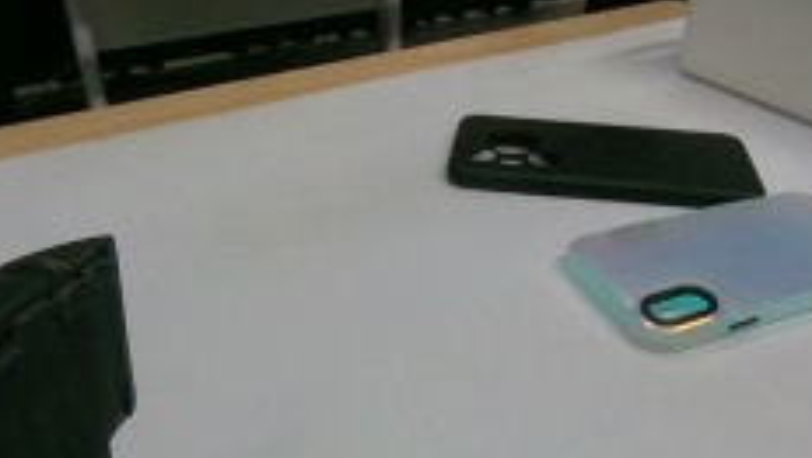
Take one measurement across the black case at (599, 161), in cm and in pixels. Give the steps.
Physical span ≈ 16.0 cm
Opposite edges: (454, 150), (754, 174)
Span in the image = √((754 - 454)² + (174 - 150)²) = 301 px
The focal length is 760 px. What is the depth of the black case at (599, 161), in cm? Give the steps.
Depth = focal length · physical span / span in the image = 760 · 16.0 / 301 = 40.4 cm
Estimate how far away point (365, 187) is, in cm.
39.9
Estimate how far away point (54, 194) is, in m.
0.388
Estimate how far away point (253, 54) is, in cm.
221.2
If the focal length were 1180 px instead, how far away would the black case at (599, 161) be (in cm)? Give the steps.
Depth = focal length · physical span / span in the image = 1180 · 16.0 / 301 = 62.7 cm
